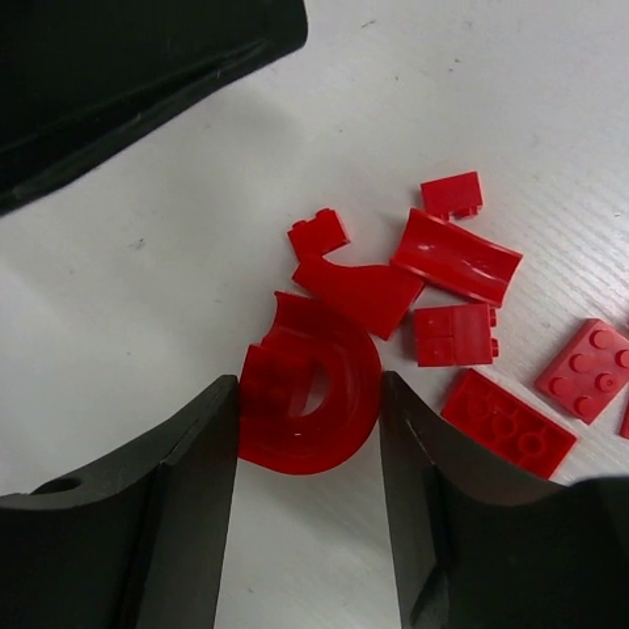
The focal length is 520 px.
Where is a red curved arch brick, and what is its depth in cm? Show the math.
Location: (313, 400)
Endpoints: (292, 474), (328, 310)
Apparent span = √((328 − 292)² + (474 − 310)²) = 168 px
Physical span ≈ 4.6 cm
Depth = focal length × physical span / apparent span = 520 × 4.6 / 168 = 14.2 cm
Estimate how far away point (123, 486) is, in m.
0.072
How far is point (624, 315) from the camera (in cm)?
14.0
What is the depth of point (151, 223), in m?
0.170
